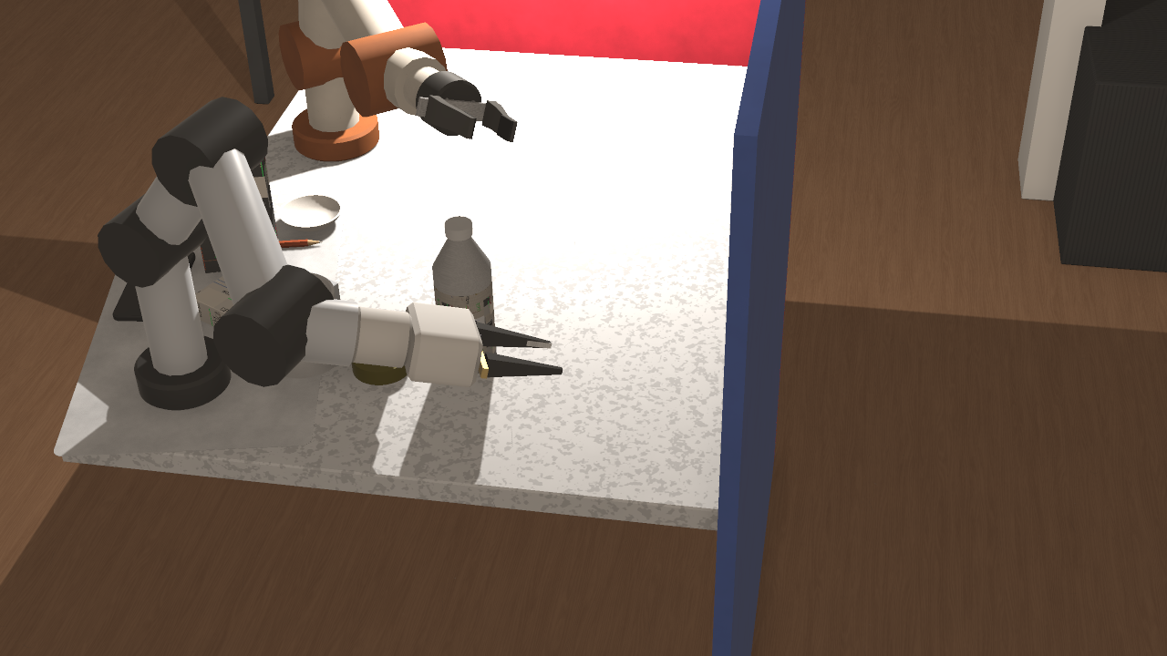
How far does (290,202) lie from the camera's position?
2058 millimetres

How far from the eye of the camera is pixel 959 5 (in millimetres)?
4368

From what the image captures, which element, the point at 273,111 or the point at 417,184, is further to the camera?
the point at 273,111

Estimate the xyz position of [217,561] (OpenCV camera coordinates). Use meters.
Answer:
(-0.618, 0.395, 2.661)

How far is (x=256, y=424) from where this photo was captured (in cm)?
172.0

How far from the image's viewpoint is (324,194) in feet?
6.92

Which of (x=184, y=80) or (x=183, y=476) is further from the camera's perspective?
(x=184, y=80)

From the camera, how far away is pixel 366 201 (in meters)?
2.09

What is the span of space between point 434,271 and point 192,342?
275mm

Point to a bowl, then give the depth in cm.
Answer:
[311,211], 206.5 cm

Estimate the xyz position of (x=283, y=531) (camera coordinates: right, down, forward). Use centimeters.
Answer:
(-51.8, 35.1, 271.7)

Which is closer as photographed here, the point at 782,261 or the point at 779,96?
the point at 779,96

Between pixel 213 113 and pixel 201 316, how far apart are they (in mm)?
397

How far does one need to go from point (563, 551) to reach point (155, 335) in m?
1.11

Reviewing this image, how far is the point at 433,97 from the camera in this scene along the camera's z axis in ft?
5.61

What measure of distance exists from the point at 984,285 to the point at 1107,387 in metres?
0.38

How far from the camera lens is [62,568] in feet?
8.71

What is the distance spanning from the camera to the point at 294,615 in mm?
2558
